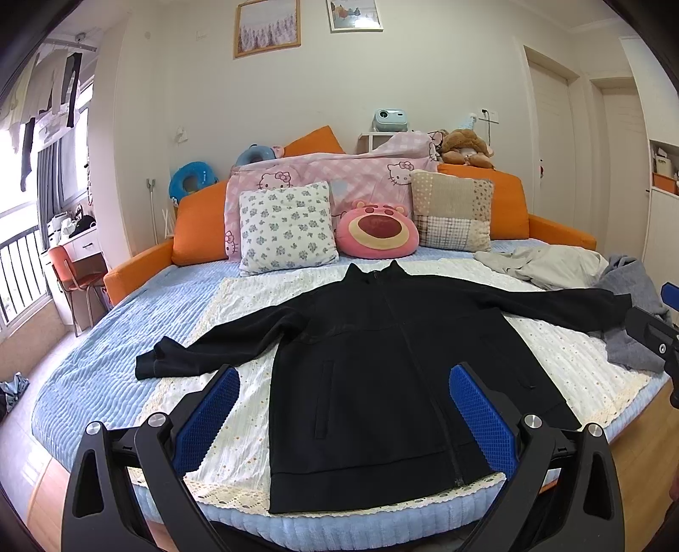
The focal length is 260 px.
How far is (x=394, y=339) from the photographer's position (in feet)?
1.69

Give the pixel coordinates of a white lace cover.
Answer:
(238, 424)

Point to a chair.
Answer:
(71, 271)

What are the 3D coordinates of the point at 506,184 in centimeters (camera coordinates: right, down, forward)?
(94.7, -62.6, 118.6)

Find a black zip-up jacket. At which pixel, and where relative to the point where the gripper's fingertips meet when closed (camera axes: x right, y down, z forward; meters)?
[374,364], offset (0.058, 0.095, 0.328)

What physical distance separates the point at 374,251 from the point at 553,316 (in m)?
0.72

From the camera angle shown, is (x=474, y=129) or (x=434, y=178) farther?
(x=474, y=129)

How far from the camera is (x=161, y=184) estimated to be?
4.268ft

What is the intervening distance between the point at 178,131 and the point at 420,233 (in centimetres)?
165.8

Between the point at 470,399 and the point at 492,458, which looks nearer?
the point at 492,458

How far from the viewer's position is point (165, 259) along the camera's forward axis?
1119 millimetres

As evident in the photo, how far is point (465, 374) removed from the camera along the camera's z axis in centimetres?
9.7

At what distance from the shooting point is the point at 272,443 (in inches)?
13.30

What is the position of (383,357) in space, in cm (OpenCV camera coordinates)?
(7.7, 12.0, 47.3)

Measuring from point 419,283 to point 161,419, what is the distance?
2.346 ft

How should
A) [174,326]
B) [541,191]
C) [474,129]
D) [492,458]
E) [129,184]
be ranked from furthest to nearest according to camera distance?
[541,191]
[474,129]
[129,184]
[174,326]
[492,458]

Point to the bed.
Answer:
(106,356)

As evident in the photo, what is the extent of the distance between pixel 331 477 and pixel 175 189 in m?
1.71

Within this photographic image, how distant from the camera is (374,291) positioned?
2.332 feet

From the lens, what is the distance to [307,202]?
106.5 centimetres

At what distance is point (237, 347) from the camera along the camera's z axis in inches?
21.50
